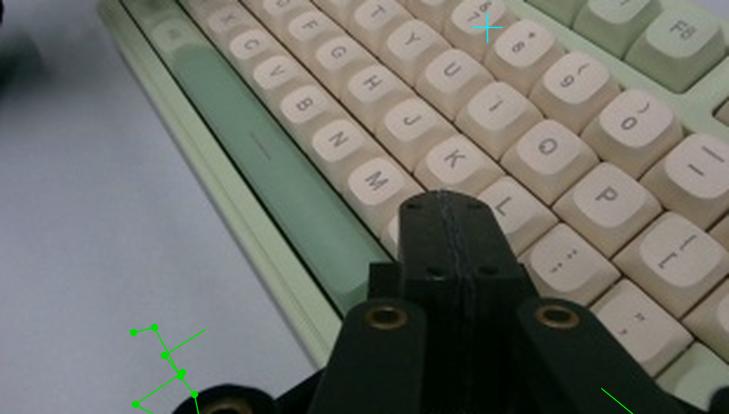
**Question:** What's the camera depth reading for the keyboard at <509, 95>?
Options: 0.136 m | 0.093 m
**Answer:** 0.136 m

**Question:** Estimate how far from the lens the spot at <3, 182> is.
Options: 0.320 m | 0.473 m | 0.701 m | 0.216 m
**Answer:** 0.216 m

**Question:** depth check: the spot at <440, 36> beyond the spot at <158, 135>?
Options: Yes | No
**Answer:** No

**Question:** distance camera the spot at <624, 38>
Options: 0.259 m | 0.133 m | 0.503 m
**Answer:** 0.133 m

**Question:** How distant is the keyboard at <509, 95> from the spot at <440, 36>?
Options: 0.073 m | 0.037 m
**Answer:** 0.037 m

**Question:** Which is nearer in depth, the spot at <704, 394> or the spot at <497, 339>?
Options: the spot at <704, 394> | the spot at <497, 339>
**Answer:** the spot at <497, 339>

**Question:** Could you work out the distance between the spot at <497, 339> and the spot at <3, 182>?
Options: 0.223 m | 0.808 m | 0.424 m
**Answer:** 0.223 m

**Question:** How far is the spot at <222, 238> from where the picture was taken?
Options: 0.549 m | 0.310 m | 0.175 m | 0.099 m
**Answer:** 0.175 m

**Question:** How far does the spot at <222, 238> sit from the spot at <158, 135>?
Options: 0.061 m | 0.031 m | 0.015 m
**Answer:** 0.061 m

